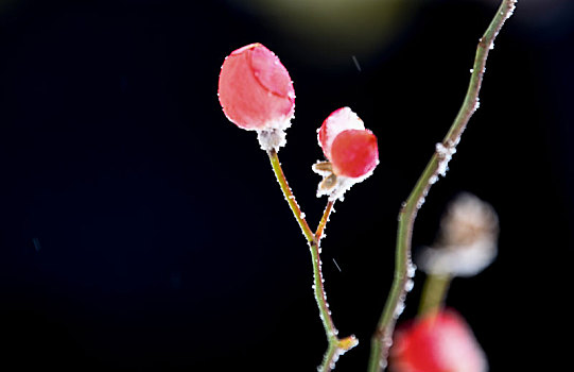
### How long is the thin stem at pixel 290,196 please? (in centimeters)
1.4 centimeters

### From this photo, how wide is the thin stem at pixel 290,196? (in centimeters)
0.1 centimeters

